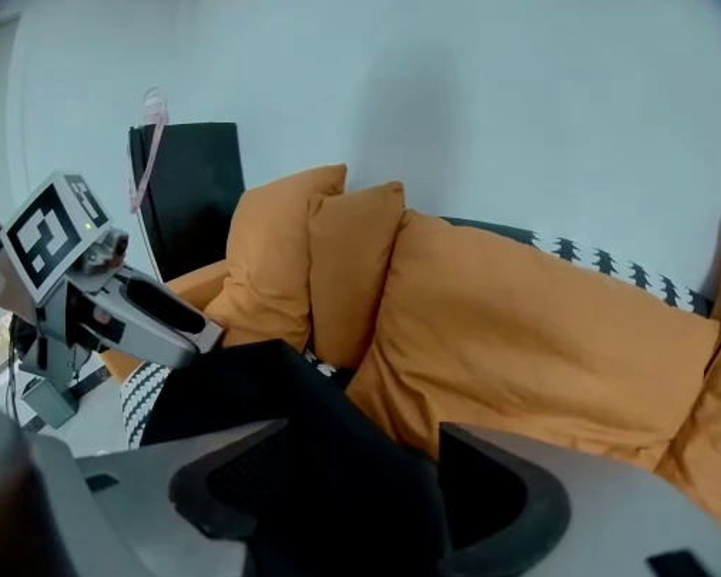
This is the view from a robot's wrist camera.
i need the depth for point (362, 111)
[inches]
15.8 inches
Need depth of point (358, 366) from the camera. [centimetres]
39.4 centimetres
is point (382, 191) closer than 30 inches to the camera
yes
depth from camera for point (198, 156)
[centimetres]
57.7 centimetres
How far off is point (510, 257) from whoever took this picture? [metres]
0.226 metres
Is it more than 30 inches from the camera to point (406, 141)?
no
